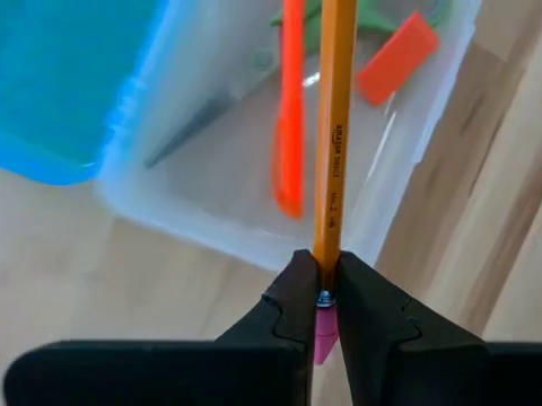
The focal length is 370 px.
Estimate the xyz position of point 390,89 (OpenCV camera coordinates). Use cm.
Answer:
(6.4, -6.1, 19.2)

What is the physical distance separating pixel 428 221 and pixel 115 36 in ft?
0.657

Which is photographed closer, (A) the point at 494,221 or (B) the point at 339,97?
(B) the point at 339,97

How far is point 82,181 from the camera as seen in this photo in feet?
0.662

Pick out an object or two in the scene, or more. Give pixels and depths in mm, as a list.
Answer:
- orange pen (289, 107): 187 mm
- pencil (332, 134): 85 mm
- small red eraser (398, 55): 187 mm

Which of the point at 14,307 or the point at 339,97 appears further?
the point at 14,307

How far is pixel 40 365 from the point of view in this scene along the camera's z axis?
3.6 cm

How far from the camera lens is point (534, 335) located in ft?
0.705

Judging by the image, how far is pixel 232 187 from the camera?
0.665 ft

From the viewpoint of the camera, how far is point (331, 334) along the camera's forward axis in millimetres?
97

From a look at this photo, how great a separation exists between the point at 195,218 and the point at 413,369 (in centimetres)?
16.9

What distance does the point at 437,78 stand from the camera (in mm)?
200

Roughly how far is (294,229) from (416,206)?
7.2 centimetres

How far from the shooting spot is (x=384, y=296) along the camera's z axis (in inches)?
2.90

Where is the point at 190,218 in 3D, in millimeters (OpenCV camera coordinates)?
(-44, 9, 208)

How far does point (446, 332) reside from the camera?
0.059m
